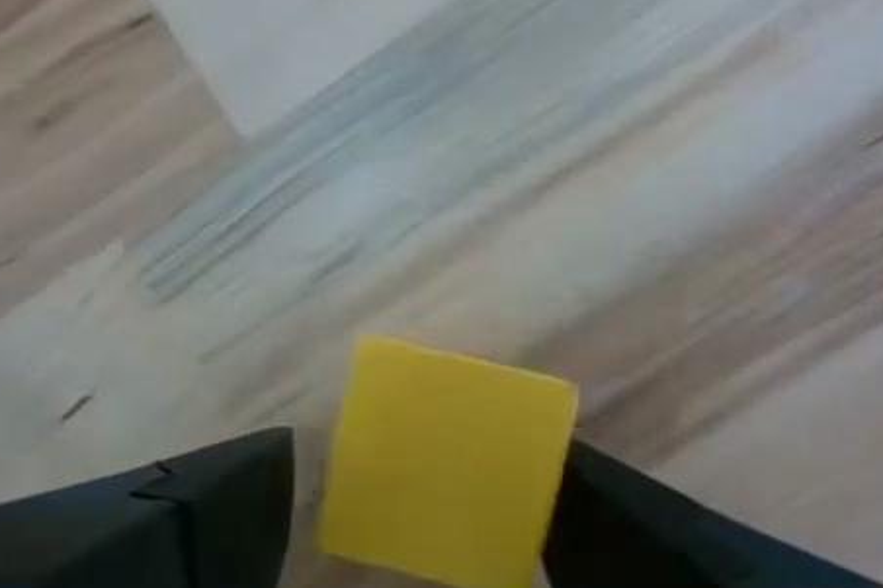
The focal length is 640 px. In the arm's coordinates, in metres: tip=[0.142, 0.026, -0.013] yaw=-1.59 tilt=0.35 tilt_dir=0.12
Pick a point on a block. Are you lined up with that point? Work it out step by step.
Block: pixel (454, 428)
Going straight down, the gripper lands at: (408, 458)
Error right in the picture ≈ 0.006 m
Error up in the picture ≈ 0.008 m
Picture right, in the arm's axes = (cos(yaw), sin(yaw)) = (cos(-1.59), sin(-1.59)) = (-0.019, -1.000)
Picture up, in the arm's axes = (-sin(yaw), cos(yaw)) = (1.000, -0.019)
Move = error right · picture right + error up · picture up = 0.006 · (-0.019, -1.000) + 0.008 · (1.000, -0.019) = (0.008, -0.006) m
Target = tip + move = (0.142, 0.026) + (0.008, -0.006) = (0.150, 0.020) m
Length of the move = √(0.008² + (-0.006)²) = 0.010 m
Lined up (within 0.02 m)? 0.010 < 0.02, so yes
